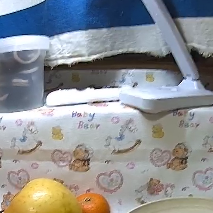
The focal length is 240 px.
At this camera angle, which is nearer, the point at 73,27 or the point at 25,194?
the point at 25,194

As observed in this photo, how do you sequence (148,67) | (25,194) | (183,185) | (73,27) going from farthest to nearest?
(148,67), (73,27), (183,185), (25,194)

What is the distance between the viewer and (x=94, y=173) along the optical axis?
1.037 feet

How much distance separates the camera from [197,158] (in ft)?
1.007

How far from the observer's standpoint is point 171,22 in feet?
1.034

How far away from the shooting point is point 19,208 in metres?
0.205

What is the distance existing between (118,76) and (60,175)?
197 mm

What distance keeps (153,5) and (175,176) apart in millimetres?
235

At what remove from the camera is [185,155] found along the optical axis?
30.8cm

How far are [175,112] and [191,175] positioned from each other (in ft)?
0.291

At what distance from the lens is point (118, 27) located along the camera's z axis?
1.282ft

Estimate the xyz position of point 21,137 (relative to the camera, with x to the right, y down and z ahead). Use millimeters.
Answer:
(-118, 40, 319)

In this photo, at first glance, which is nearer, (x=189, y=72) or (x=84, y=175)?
(x=84, y=175)

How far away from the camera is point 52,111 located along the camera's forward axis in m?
0.326

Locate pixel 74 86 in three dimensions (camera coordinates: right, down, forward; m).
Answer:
(-0.057, -0.037, 0.431)

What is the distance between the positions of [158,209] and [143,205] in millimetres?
22

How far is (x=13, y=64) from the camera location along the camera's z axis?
0.322 m
